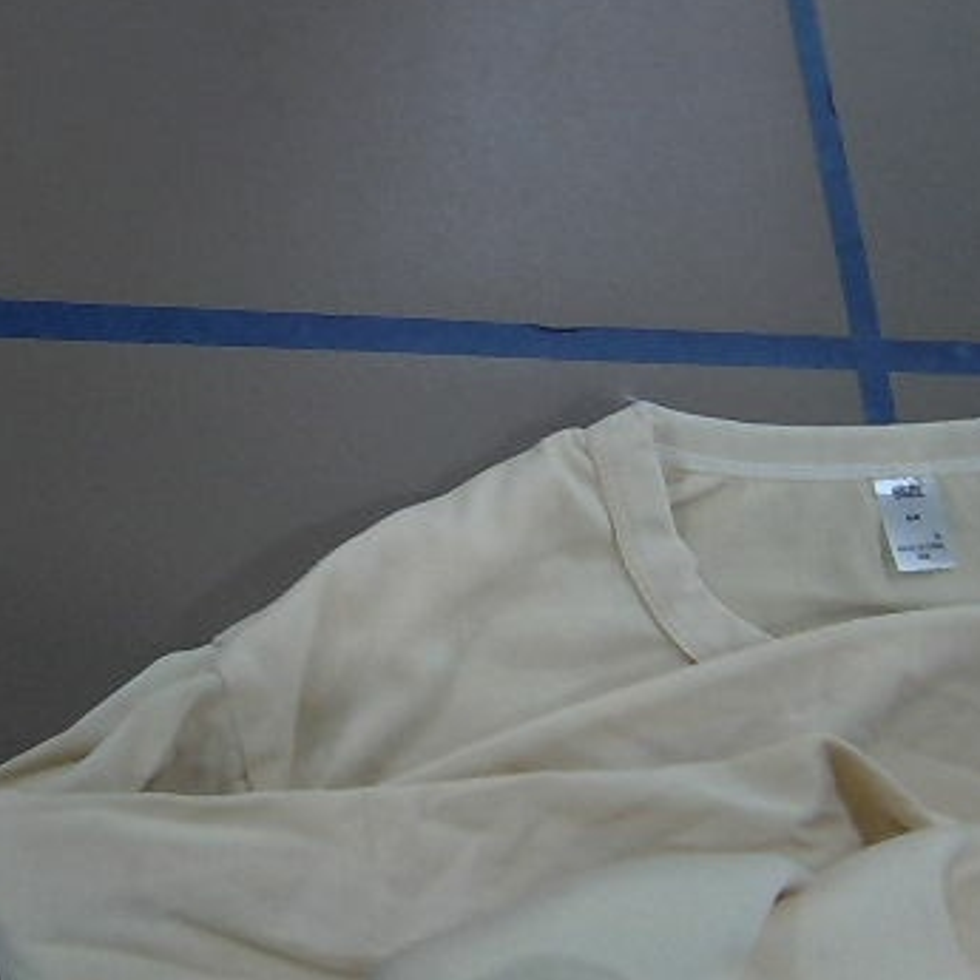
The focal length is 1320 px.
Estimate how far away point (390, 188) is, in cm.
36.6
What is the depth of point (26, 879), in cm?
27.7
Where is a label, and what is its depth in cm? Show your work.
Position in the image: (913, 507)
Edges: (905, 477), (924, 569)
Apparent span = sqrt((924 - 905)**2 + (569 - 477)**2) = 94 px
Actual span ~ 2.6 cm
Depth = focal length * actual span / apparent span = 1320 * 2.6 / 94 = 36.5 cm
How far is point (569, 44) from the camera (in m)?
0.394
